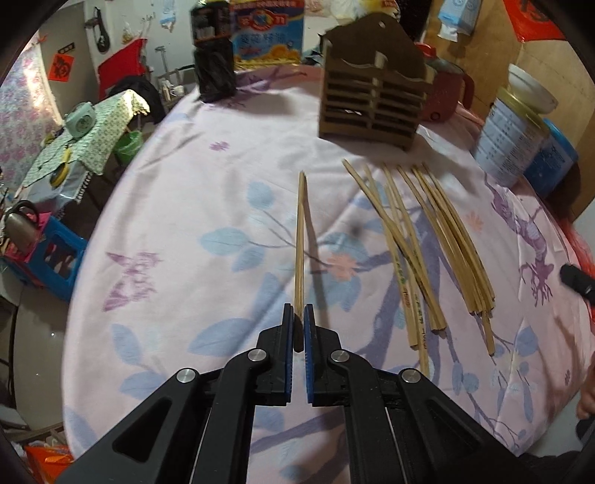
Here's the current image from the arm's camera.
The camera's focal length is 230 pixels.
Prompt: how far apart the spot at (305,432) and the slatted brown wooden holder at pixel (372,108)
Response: Roughly 35.2 centimetres.

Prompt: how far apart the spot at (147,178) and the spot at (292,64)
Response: Roughly 39.5 centimetres.

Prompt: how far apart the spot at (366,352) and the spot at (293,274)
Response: Roughly 8.7 centimetres.

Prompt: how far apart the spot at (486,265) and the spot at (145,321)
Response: Roughly 36.0 centimetres.

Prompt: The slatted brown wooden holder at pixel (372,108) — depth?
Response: Looks like 24.7 centimetres.

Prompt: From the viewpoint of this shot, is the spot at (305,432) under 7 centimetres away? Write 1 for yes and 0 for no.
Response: 0

